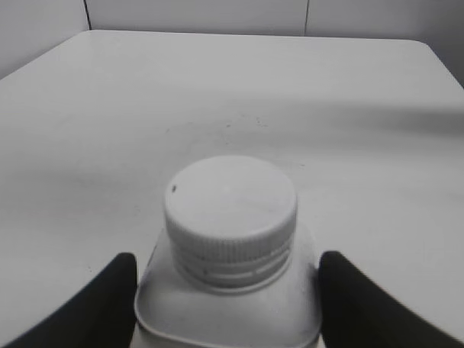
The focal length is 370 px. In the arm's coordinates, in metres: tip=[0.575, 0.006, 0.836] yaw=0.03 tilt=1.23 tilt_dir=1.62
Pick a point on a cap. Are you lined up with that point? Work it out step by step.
Cap: at (231, 208)
Where the gripper would land, going straight down: (228, 281)
Gap right in the picture ≈ 0.002 m
Gap up in the picture ≈ -0.002 m
Picture right, in the arm's axes = (cos(yaw), sin(yaw)) = (cos(0.03), sin(0.03)) = (1.000, 0.030)
Picture up, in the arm's axes = (-sin(yaw), cos(yaw)) = (-0.030, 1.000)
Move = gap right × picture right + gap up × picture up = 0.002 × (1.000, 0.030) + (-0.002) × (-0.030, 1.000) = (0.002, -0.002) m
Target = tip + move = (0.575, 0.006) + (0.002, -0.002) = (0.577, 0.004) m
Length of the move = √(0.002² + (-0.002)²) = 0.003 m
Lined up (within 0.02 m)? 0.003 < 0.02, so yes
